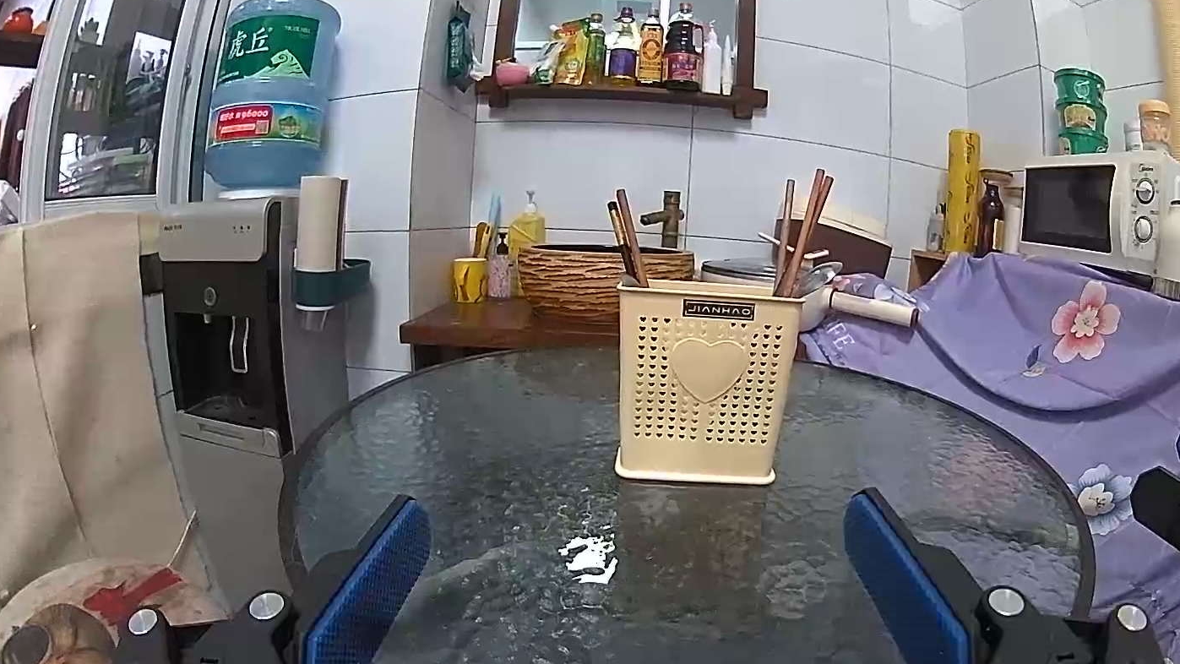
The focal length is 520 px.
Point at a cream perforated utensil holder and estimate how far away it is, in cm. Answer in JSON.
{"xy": [707, 352], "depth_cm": 38.5}
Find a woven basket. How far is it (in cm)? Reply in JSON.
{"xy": [566, 280], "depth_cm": 98.2}
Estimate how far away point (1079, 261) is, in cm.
79.8
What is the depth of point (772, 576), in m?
0.293
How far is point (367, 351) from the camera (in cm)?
102.0
